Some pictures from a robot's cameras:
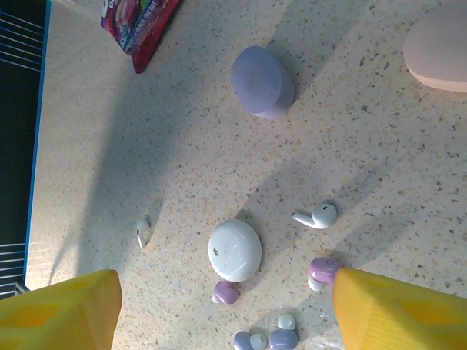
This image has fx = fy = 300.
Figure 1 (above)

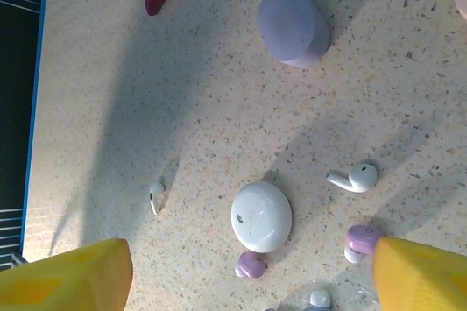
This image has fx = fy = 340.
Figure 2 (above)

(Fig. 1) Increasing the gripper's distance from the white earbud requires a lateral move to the left.
